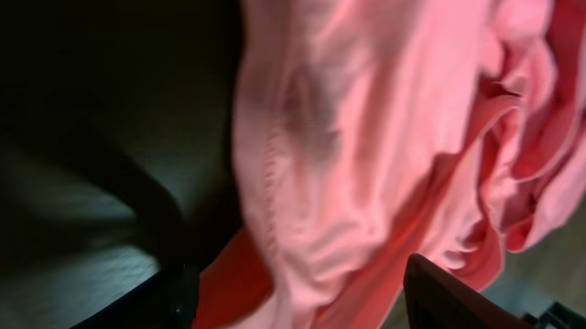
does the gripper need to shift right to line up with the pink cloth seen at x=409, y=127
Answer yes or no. yes
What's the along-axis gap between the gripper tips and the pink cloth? 51 mm
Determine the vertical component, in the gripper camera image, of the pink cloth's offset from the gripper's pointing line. 31 mm up
